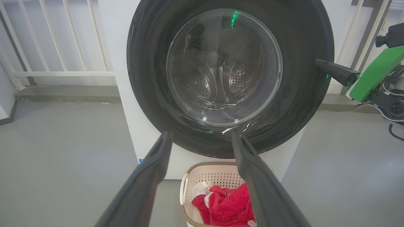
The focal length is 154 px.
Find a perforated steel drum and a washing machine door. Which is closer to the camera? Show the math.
Perforated steel drum: pixel (221, 78), depth ≈ 47.6 cm
Washing machine door: pixel (151, 62), depth ≈ 39.9 cm
Compare the depths: 39.9 < 47.6
Answer: washing machine door
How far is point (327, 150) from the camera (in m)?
0.885
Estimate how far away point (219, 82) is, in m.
0.483
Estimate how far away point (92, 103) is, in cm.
133.4
